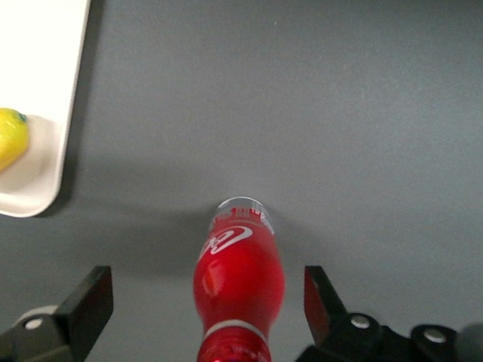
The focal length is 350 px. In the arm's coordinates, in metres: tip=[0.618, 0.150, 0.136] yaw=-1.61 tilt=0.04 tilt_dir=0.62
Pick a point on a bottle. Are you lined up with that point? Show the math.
Bottle: pixel (239, 285)
Where the gripper would land: (212, 239)
Offset right in the picture ≈ 0.015 m
Offset up in the picture ≈ -0.008 m
Picture right, in the arm's axes = (cos(yaw), sin(yaw)) = (cos(-1.61), sin(-1.61)) = (-0.039, -0.999)
Picture up, in the arm's axes = (-sin(yaw), cos(yaw)) = (0.999, -0.039)
Move = offset right * picture right + offset up * picture up = 0.015 * (-0.039, -0.999) + (-0.008) * (0.999, -0.039) = (-0.009, -0.015) m
New position = tip + move = (0.618, 0.150) + (-0.009, -0.015) = (0.609, 0.135) m
Distance to move = sqrt((-0.009)^2 + (-0.015)^2) = 0.017 m
Lined up (within 0.02 m)? 0.017 < 0.02, so yes
